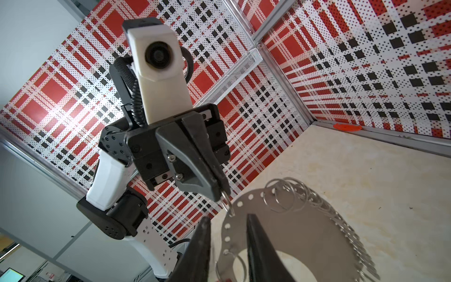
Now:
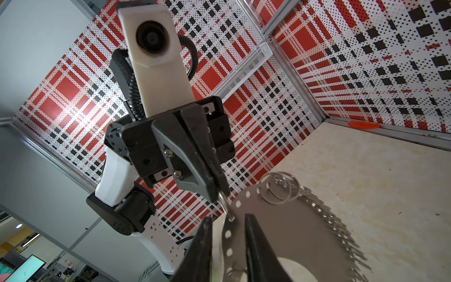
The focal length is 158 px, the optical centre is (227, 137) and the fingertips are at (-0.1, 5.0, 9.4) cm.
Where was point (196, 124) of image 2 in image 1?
[197, 132]
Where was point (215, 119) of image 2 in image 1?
[212, 126]
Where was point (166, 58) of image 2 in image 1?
[170, 72]
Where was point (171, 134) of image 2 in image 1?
[175, 141]
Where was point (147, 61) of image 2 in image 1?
[153, 76]
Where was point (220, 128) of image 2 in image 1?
[216, 133]
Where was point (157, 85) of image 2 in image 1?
[161, 96]
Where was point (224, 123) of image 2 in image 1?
[221, 129]
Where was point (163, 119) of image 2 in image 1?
[167, 127]
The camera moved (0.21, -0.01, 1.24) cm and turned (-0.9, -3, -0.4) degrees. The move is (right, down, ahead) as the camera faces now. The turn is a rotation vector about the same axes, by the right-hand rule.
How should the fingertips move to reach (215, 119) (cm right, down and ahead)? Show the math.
In image 1: (212, 126)
Lens distortion: small
With the camera's turn undone = (212, 126) rotated by (0.9, 3, 0.4) degrees = (220, 123)
Disparity in x = 220 − 215 = 5 px, too small to triangulate
Estimated depth ≈ 17.5 cm
Right of the camera = (x − centre x) × depth / focal length = (215 − 227) × 17.5 / 158 = -1.3 cm
Down from the camera = (y − centre y) × depth / focal length = (119 − 137) × 17.5 / 158 = -2.0 cm
Offset = (right, down, depth) − fingertips = (-1.3, -2.0, 17.5) − (-0.1, 5.0, 9.4) = (-1.2, -7.0, 8.1) cm
Would closing now pinch that exact spot? no
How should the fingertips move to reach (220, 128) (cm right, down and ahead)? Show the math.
In image 1: (216, 133)
Lens distortion: small
With the camera's turn undone = (216, 133) rotated by (0.9, 3, 0.4) degrees = (224, 130)
Disparity in x = 224 − 220 = 4 px, too small to triangulate
Estimated depth ≈ 18.4 cm
Right of the camera = (x − centre x) × depth / focal length = (220 − 227) × 18.4 / 158 = -0.8 cm
Down from the camera = (y − centre y) × depth / focal length = (128 − 137) × 18.4 / 158 = -1.0 cm
Offset = (right, down, depth) − fingertips = (-0.8, -1.0, 18.4) − (-0.1, 5.0, 9.4) = (-0.7, -6.0, 9.0) cm
Would closing now pinch that exact spot? no
